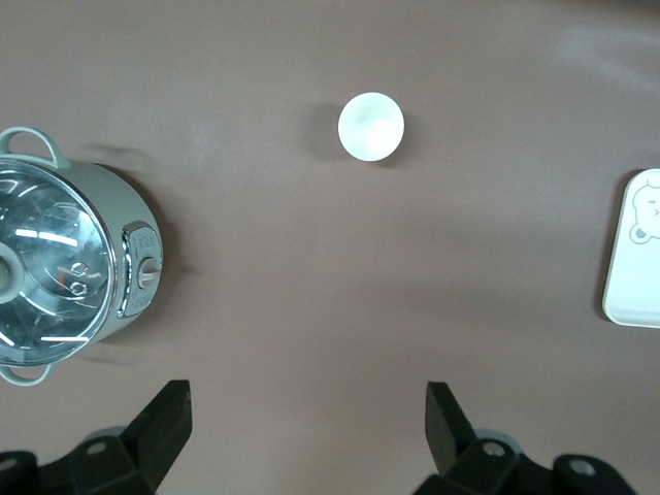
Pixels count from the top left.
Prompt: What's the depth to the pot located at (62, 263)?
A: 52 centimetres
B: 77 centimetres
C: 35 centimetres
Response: A

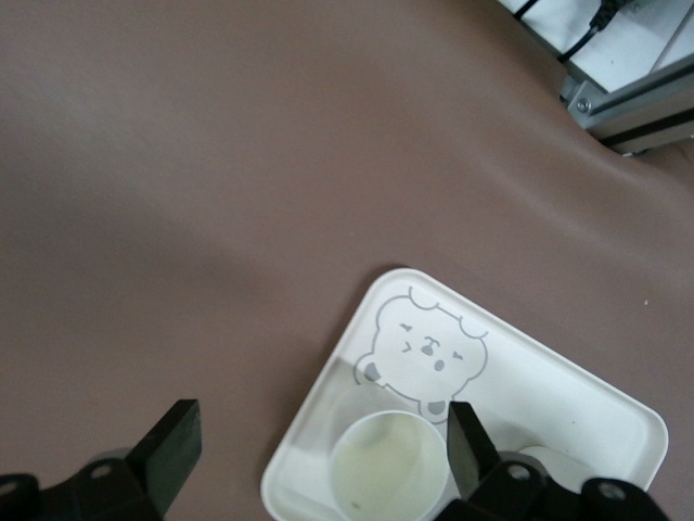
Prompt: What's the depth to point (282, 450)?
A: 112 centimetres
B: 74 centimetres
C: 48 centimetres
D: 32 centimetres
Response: D

